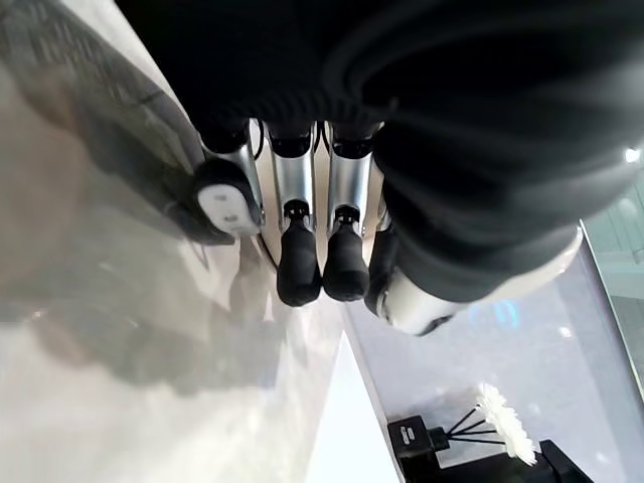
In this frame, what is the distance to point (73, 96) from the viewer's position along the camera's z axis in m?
0.094

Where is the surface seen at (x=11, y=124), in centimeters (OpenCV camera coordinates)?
(-7.5, -3.2, 7.4)

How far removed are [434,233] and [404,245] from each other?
0.050 feet

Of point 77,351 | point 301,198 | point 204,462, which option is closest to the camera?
point 77,351

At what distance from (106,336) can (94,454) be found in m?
0.027

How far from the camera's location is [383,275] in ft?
0.428

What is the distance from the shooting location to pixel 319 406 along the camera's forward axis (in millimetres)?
209

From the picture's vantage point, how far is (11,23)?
0.081 m

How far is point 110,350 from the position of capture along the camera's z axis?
0.272 ft

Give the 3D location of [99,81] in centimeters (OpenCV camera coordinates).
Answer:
(-7.6, -5.9, 10.5)

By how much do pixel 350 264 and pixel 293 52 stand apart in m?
0.081

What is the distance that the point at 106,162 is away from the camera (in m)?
0.098

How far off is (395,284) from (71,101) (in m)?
0.114

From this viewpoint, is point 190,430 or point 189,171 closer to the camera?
point 190,430

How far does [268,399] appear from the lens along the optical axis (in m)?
0.147

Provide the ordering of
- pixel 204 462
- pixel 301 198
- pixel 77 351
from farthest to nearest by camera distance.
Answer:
pixel 301 198
pixel 204 462
pixel 77 351

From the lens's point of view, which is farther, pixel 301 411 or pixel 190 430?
pixel 301 411

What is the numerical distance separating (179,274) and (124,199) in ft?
0.101

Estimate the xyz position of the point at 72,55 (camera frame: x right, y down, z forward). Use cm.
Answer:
(-7.9, -6.3, 9.7)

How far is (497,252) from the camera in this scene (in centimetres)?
6.8

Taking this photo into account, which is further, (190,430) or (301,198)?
(301,198)

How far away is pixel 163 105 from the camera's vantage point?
136 mm
